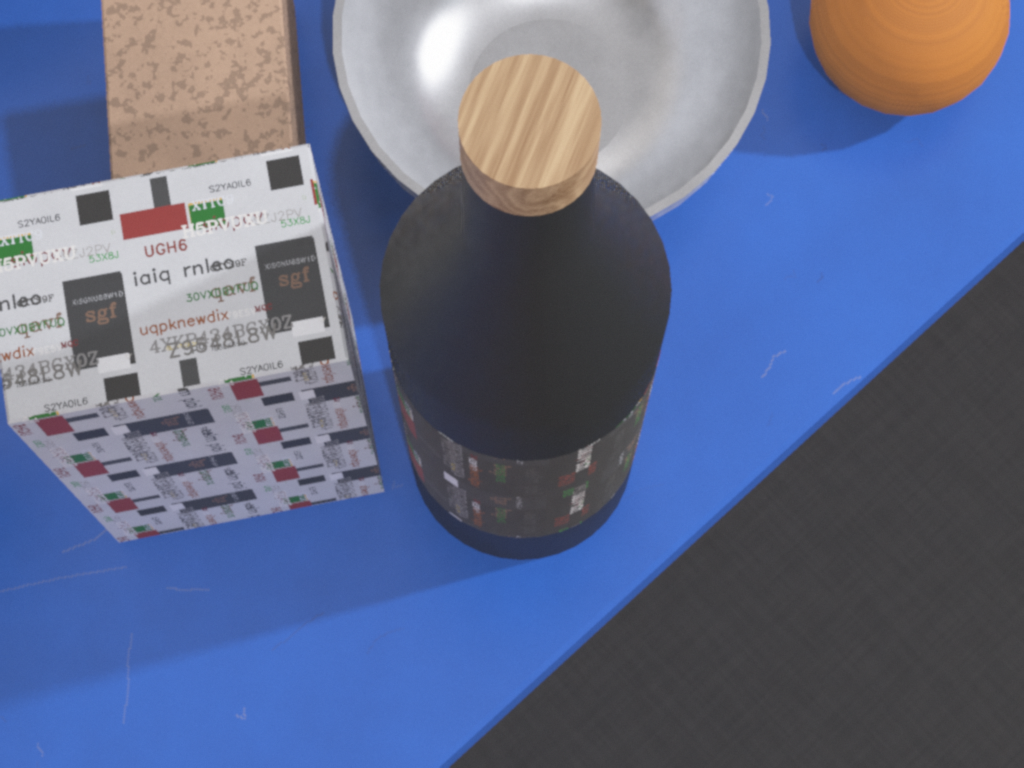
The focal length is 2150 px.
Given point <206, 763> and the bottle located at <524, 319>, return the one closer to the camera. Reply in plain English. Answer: From the camera's viewpoint, the closer of point <206, 763> and the bottle located at <524, 319> is the bottle located at <524, 319>.
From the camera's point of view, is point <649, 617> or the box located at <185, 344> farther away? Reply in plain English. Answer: Between point <649, 617> and the box located at <185, 344>, the one that lies farther from the camera is point <649, 617>.
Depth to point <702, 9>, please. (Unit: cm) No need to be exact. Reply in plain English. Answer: Point <702, 9> is at a depth of 75 cm.
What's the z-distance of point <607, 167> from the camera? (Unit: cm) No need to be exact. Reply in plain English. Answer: Point <607, 167> appears at a camera distance of 76 cm.
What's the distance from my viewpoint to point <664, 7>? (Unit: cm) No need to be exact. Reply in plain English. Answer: Point <664, 7> is at a depth of 77 cm.
